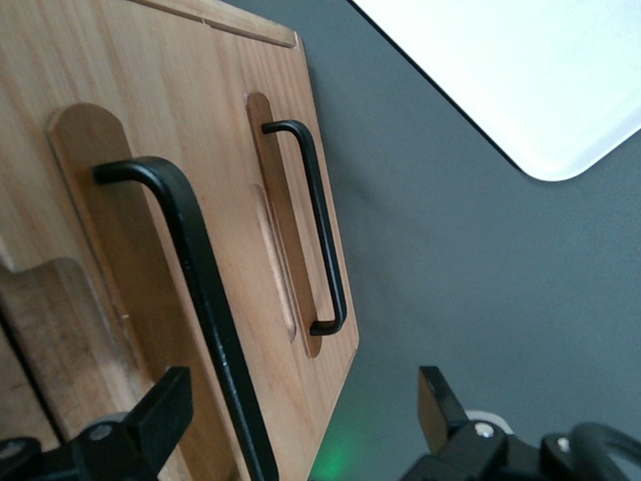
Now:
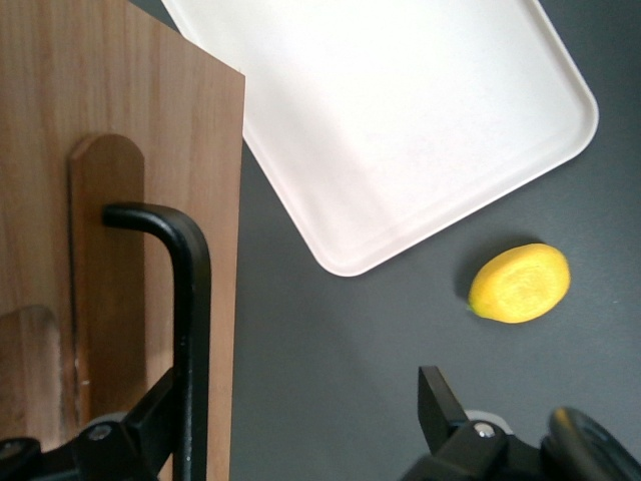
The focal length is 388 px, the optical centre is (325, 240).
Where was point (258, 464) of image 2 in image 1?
[479, 397]
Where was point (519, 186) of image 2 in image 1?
out of view
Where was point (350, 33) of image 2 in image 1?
out of view
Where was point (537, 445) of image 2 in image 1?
on the gripper
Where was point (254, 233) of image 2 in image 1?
[438, 162]
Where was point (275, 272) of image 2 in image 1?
[470, 197]
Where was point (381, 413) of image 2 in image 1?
[620, 321]
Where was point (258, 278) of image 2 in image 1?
[450, 208]
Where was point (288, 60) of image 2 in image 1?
out of view
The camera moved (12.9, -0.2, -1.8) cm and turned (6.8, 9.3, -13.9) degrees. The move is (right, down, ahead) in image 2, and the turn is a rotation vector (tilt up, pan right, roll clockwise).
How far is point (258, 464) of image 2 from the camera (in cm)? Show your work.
In image 1: (479, 397)
Lens distortion: small
With the camera's turn undone = (479, 397) rotated by (-6.8, -9.3, 13.9) degrees = (370, 471)
Parallax in x = 370 - 258 = 112 px
Pixels from centre = 370 - 325 = 45 px
Depth = (focal length × move right - pixels from centre × move ahead) / parallax = (388 × 12.9 - 45 × (-1.8)) / 112 = (5005.2 - (-81)) / 112 = 5086.2 / 112 = 45.4 cm
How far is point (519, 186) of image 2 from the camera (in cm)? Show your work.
In image 1: out of view, so can't triangulate
Depth by eye ≈ 33.1 cm
